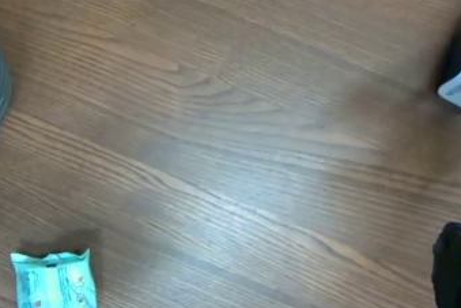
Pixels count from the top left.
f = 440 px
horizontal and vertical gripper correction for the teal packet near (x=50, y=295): Left 14 centimetres; down 28 centimetres
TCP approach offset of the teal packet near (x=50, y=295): 21 centimetres
